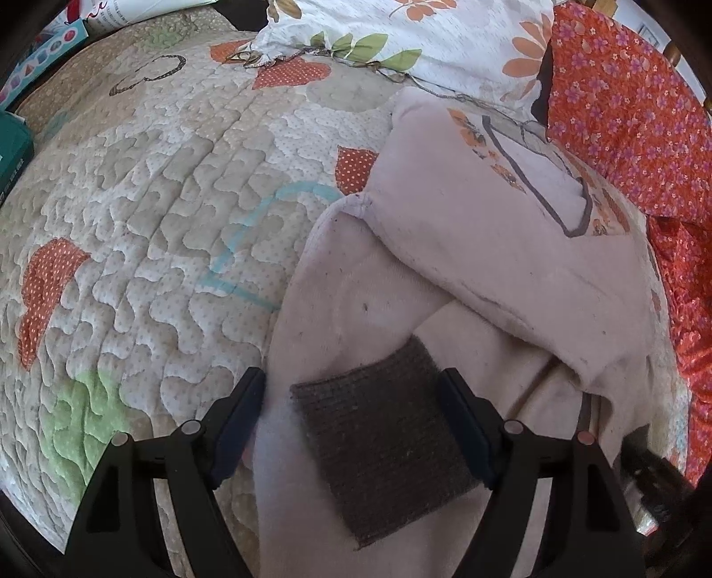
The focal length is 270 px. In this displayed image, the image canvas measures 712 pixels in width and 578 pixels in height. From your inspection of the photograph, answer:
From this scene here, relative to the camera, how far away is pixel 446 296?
149 millimetres

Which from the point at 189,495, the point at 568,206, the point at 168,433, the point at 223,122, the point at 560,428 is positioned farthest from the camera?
the point at 568,206

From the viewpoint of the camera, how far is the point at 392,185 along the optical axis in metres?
0.160

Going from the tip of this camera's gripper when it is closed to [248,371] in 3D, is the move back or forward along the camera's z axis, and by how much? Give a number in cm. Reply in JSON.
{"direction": "back", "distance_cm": 2.4}

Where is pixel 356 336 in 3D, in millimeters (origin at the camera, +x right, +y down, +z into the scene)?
(2, 19, 132)

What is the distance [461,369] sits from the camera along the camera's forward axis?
13.0 centimetres

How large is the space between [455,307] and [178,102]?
300mm

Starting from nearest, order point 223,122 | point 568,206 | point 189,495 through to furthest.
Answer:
point 189,495, point 223,122, point 568,206

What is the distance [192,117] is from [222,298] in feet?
0.587

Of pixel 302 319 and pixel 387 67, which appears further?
pixel 387 67

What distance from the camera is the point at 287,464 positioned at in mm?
98

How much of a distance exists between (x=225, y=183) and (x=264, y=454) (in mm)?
160

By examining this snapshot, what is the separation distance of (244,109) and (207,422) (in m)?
0.242

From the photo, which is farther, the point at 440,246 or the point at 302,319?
the point at 440,246

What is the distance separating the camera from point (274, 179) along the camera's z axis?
0.167m

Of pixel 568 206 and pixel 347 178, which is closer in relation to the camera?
pixel 347 178

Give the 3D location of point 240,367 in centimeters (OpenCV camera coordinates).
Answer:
(-5.2, 3.2, 11.6)

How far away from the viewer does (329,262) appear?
0.467ft

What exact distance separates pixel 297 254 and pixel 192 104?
201mm

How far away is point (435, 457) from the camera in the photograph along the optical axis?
0.339ft

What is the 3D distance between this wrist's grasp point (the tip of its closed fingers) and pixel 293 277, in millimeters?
54

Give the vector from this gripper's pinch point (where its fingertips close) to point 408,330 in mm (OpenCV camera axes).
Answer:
(29, -18, 9)

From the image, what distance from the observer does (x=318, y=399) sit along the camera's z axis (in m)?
0.106

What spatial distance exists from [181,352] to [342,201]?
11.8cm

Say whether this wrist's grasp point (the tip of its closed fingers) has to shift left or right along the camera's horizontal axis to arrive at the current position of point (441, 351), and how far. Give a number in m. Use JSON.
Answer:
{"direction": "right", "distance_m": 0.045}

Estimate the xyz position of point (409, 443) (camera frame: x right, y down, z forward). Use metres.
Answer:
(0.025, 0.063, 0.105)

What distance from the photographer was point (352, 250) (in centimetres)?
14.9
